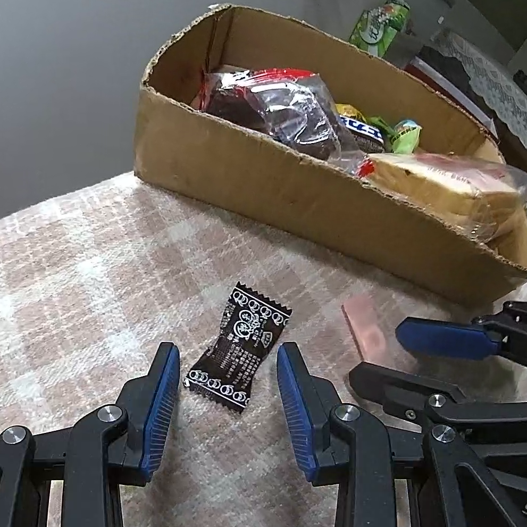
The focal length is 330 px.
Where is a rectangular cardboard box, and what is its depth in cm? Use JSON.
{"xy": [188, 152], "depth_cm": 13.6}
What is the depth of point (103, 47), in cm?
40.7
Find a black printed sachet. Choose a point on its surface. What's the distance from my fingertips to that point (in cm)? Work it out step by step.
Where the fingertips would meet: at (228, 352), depth: about 13.1 cm
Black printed sachet: at (253, 320), depth: about 13.8 cm
Ahead = object depth - fingertip depth = 13.8 - 13.1 = 0.7 cm
Right of the fingertips: about 1.1 cm
Down from the fingertips: about -1.2 cm
Distance = sqrt(ahead^2 + right^2 + down^2) = sqrt(0.7^2 + 1.1^2 + (-1.2)^2) = 1.8 cm
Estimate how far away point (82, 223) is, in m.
0.149
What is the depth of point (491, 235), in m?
0.129
